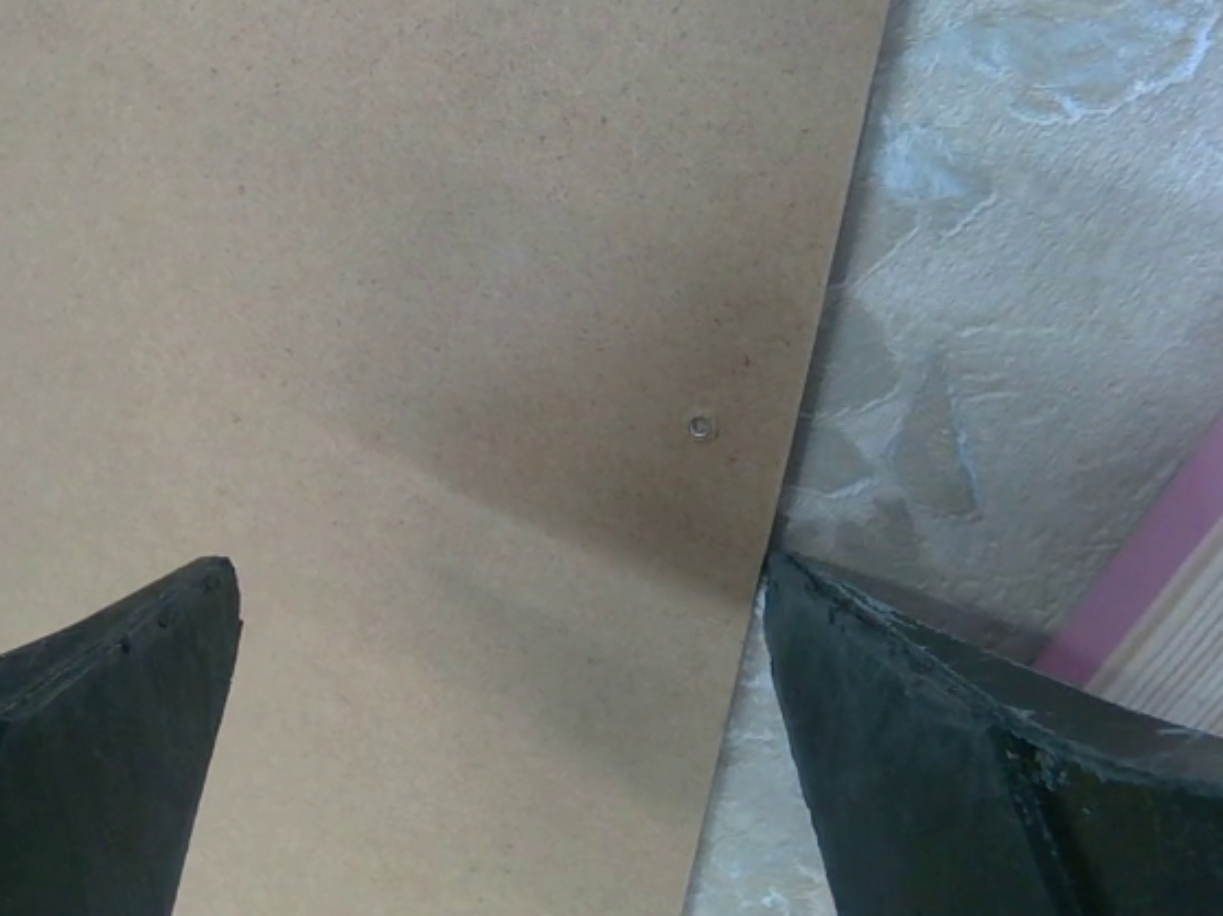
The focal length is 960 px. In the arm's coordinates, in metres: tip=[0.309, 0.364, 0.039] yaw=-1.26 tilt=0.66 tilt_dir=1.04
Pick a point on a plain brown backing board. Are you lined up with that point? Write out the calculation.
Plain brown backing board: pixel (174, 220)
Going straight down, the gripper lands at: (557, 528)
Offset right in the image ≈ -0.079 m
Offset up in the image ≈ 0.048 m
Image right, in the arm's axes = (cos(yaw), sin(yaw)) = (cos(-1.26), sin(-1.26)) = (0.306, -0.952)
Image up, in the arm's axes = (-sin(yaw), cos(yaw)) = (0.952, 0.306)
Move = offset right × image right + offset up × image up = -0.079 × (0.306, -0.952) + 0.048 × (0.952, 0.306) = (0.022, 0.090) m
Target = tip + move = (0.309, 0.364) + (0.022, 0.090) = (0.331, 0.454) m
Length of the move = √(0.022² + 0.090²) = 0.093 m
Lined up (within 0.02 m)? 0.093 ≥ 0.02, so no
